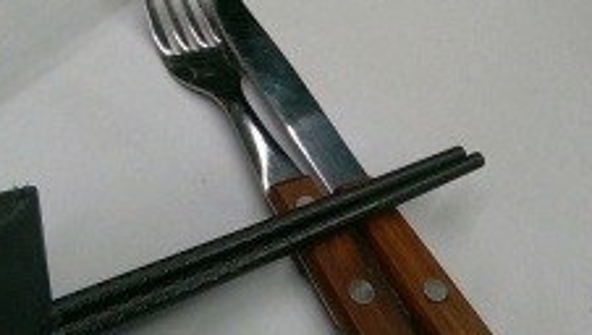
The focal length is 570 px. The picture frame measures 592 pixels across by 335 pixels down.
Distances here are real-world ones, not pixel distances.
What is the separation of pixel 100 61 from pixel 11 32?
0.033 metres

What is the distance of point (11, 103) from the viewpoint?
0.168 meters

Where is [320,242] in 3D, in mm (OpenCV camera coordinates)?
(6, 19, 142)

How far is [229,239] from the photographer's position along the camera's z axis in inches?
5.30

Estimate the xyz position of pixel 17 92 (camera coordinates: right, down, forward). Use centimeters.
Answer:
(-8.6, -2.3, 17.2)

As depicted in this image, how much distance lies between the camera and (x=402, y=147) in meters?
0.181

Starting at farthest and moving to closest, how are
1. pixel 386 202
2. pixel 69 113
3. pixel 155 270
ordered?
pixel 69 113 → pixel 386 202 → pixel 155 270

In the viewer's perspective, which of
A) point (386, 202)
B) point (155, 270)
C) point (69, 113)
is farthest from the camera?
point (69, 113)

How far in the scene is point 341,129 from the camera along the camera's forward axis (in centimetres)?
18.2

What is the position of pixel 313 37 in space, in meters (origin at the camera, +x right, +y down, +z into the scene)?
(0.006, -0.048, 0.210)

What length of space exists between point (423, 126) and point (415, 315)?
7.3 centimetres

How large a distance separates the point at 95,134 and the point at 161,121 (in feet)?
0.065

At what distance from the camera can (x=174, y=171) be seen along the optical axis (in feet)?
0.530

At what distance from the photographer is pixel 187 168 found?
16.3 centimetres

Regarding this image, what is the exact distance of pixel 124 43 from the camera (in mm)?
193

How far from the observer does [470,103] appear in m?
0.200

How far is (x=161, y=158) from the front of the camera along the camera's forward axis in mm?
164

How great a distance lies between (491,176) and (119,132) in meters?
0.114

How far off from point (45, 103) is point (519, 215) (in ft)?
0.480

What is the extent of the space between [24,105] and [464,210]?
0.443 feet

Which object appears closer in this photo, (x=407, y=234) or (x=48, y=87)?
(x=407, y=234)

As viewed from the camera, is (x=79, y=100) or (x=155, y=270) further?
(x=79, y=100)
